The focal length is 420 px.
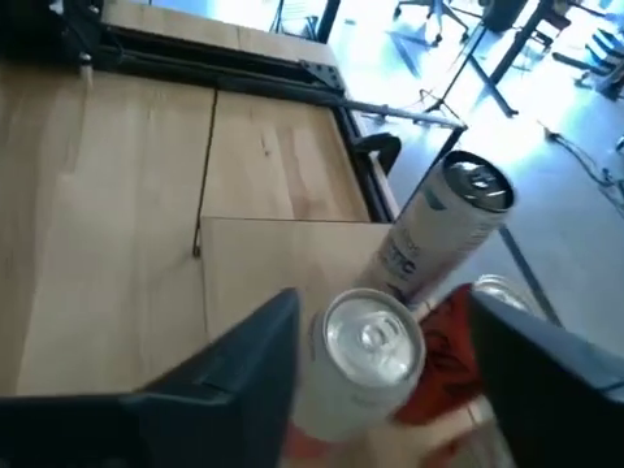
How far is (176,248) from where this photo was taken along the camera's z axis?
404 millimetres

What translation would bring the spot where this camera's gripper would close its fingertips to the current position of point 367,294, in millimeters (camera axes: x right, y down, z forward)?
(7, 13, 111)

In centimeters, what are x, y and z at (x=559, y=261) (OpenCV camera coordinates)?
(123.9, 14.0, 198.5)

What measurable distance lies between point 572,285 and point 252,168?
195.1 cm

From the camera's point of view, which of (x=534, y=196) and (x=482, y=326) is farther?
(x=534, y=196)

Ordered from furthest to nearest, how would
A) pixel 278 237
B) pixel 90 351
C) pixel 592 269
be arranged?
pixel 592 269, pixel 278 237, pixel 90 351

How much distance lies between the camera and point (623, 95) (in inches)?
158.35

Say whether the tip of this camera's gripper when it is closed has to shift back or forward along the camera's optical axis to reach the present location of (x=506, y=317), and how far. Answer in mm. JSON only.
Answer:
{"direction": "back", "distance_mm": 25}

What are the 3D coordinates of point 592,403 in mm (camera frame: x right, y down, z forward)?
(40, 25, 56)

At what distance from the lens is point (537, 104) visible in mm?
3155

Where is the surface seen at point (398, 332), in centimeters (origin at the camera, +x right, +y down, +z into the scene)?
(4.5, 5.0, 21.2)

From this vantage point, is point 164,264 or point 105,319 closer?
point 105,319

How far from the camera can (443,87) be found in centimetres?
281.9

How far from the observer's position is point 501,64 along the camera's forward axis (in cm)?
309.9

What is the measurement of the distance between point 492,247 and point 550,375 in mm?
1997

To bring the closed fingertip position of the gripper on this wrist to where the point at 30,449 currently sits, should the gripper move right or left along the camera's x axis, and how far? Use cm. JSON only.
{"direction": "left", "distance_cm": 4.5}

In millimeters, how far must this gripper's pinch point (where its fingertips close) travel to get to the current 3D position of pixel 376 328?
107

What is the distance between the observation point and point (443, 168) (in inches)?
10.21

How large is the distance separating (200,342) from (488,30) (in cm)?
390.4

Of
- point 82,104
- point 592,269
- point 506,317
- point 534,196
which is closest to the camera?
point 506,317

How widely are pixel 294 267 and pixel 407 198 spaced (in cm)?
163.6

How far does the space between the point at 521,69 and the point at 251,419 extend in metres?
4.089

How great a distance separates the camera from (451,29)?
342.1 centimetres

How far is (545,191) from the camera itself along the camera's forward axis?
2.374 meters

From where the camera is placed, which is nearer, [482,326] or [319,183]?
[482,326]

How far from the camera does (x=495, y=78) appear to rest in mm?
3080

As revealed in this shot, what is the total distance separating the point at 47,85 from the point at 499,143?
2588mm
